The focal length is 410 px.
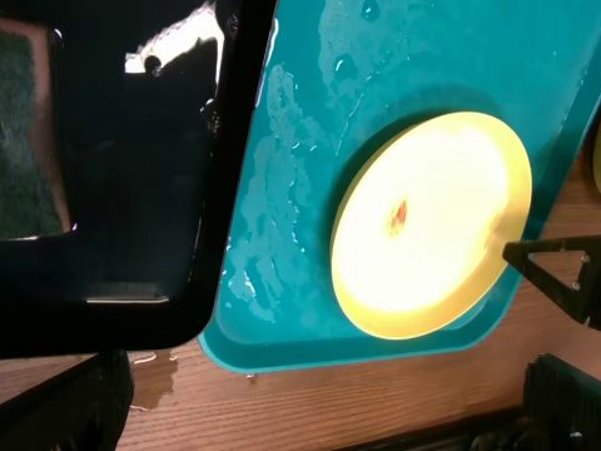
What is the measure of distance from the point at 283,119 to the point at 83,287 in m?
0.148

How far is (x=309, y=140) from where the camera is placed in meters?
0.253

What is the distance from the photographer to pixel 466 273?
1.158ft

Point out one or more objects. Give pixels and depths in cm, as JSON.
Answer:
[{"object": "dark tray", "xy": [134, 269], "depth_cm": 24.2}]

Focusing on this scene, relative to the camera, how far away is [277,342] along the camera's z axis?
306 mm

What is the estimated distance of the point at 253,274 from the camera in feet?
0.906

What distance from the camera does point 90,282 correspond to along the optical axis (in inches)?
9.31

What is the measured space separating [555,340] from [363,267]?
34.2 cm

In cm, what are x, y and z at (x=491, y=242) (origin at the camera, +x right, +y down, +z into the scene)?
(16.8, 1.5, 34.6)

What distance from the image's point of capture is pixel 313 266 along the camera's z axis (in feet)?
0.957

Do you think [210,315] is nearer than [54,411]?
No

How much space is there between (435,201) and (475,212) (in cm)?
4.6

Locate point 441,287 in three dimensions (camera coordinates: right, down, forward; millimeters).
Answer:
(124, 54, 349)

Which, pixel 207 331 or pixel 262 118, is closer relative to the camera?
pixel 262 118

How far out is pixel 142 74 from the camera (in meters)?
0.204

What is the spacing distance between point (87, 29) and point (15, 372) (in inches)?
7.65

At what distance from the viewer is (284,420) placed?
13.66 inches

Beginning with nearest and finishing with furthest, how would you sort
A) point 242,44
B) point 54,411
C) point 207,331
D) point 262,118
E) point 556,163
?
point 54,411 < point 242,44 < point 262,118 < point 207,331 < point 556,163
